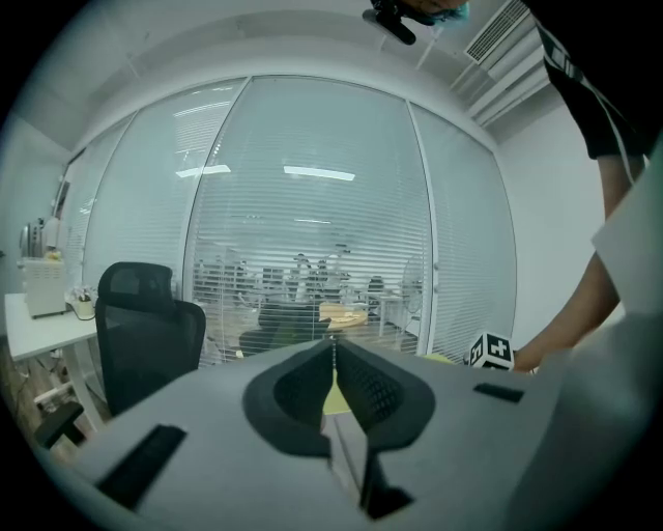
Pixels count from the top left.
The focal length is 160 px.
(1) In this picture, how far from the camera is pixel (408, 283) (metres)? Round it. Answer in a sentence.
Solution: That's 0.64 meters.
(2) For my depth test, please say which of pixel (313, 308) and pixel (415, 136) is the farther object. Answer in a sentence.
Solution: Pixel (415, 136), it's more distant.
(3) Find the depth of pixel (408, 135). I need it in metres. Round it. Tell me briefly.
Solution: 0.71 meters.
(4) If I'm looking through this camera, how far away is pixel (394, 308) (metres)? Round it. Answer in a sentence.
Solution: It's 0.63 meters away.
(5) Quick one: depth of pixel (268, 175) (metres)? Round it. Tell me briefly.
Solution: 0.58 meters from the camera.
